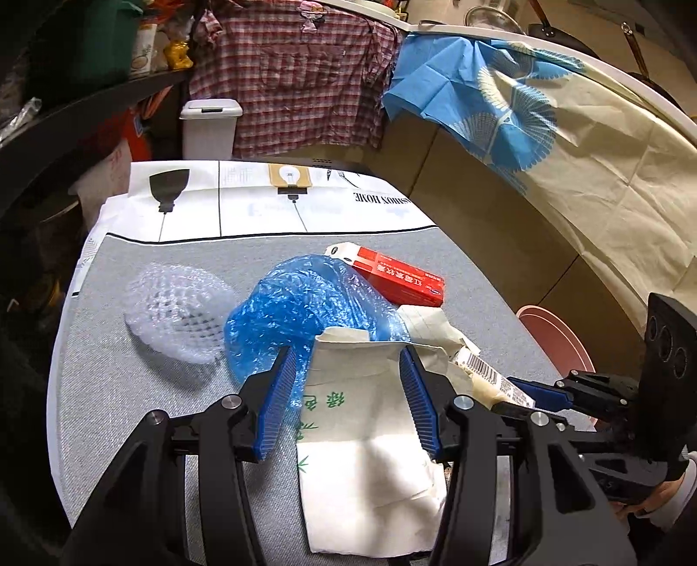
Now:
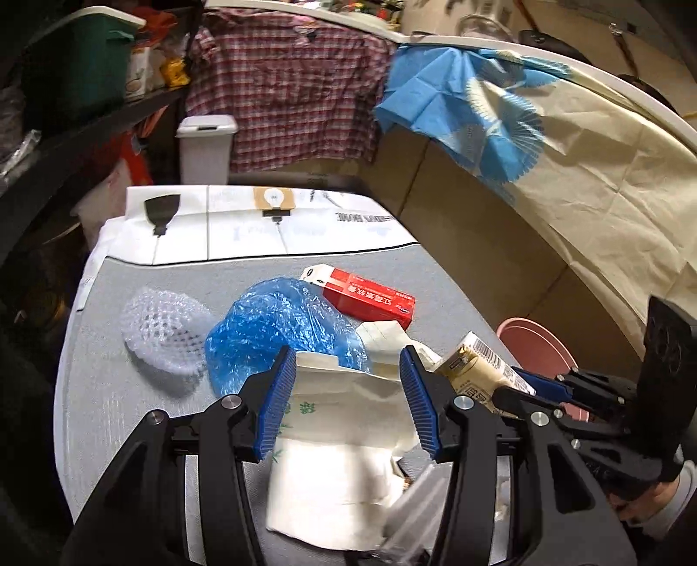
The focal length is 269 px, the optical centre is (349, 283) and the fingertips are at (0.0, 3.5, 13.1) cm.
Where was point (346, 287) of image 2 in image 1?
[375, 266]
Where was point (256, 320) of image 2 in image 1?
[286, 301]
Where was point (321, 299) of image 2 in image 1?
[359, 278]
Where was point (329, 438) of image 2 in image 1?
[361, 432]
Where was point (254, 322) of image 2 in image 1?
[283, 303]
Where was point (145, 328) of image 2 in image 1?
[154, 307]
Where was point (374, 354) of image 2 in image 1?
[417, 340]
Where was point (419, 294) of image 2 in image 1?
[446, 276]
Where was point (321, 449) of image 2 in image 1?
[352, 444]
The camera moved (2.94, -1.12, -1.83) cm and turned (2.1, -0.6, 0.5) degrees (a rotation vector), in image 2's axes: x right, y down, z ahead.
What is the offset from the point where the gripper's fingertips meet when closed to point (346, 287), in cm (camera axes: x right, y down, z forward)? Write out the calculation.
Same point in image 1: (375, 266)
Lens distortion: small
With the camera's turn undone = (375, 266) rotated by (-2.1, 0.6, -0.5) degrees = (378, 276)
Parallax in x = 378 - 346 = 32 px
Pixels from centre = 378 - 349 = 29 px
Depth = (focal length * move right - pixels from centre * move ahead) / parallax = (269 * 2.94 - 29 * (-1.83)) / 32 = (790.86 - (-53.07)) / 32 = 843.93 / 32 = 26.4 cm
Right of the camera = (x - centre x) * depth / focal length = (346 - 349) * 26.4 / 269 = -0.3 cm
Down from the camera = (y - centre y) * depth / focal length = (287 - 283) * 26.4 / 269 = 0.4 cm
From the fingertips = (right, down, depth) - fingertips = (-0.3, 0.4, 26.4) - (0.0, 3.5, 13.1) = (-0.3, -3.1, 13.3) cm
Between the fingers? no
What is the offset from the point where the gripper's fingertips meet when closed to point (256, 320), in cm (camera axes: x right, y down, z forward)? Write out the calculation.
Same point in image 1: (286, 301)
Lens distortion: too large to triangulate
Estimated depth ~ 18.5 cm
Right of the camera ~ -6.7 cm
Down from the camera ~ 2.7 cm
From the fingertips = (right, down, depth) - fingertips = (-6.7, 2.7, 18.5) - (0.0, 3.5, 13.1) = (-6.7, -0.8, 5.4) cm
Between the fingers? no
